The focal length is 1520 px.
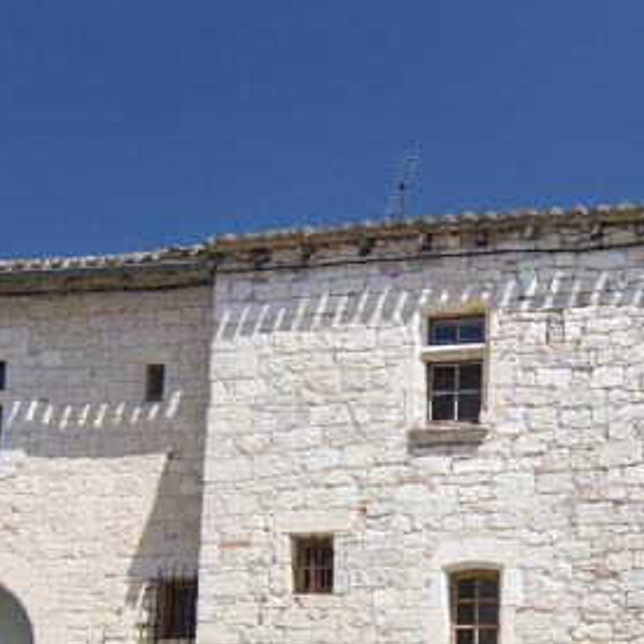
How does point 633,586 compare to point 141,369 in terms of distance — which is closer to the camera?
point 633,586

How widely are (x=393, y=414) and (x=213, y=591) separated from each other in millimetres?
2460

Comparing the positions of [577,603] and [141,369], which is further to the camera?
[141,369]

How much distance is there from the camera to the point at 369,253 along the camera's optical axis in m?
15.2

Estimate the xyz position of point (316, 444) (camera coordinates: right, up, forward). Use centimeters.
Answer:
(-6, -120, 1483)

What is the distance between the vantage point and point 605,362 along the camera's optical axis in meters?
14.1

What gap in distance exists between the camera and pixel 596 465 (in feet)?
45.4

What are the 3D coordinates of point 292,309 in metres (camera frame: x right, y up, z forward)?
(-0.29, 0.12, 15.34)

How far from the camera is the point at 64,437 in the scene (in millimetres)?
16078

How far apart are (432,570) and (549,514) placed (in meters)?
1.21

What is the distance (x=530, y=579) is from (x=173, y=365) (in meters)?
4.61

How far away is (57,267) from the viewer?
1638 cm

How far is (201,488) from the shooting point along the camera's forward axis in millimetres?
15389

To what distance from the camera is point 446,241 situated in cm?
1491

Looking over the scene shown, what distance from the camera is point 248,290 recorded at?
15.6 meters

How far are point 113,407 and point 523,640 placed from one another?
5.14 meters

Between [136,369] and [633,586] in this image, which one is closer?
[633,586]

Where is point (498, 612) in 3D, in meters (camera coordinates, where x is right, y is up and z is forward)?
(1.63, -2.69, 13.84)

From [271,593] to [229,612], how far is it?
1.53ft

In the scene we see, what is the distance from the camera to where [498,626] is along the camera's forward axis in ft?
45.2

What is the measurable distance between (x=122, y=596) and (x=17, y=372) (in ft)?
9.10
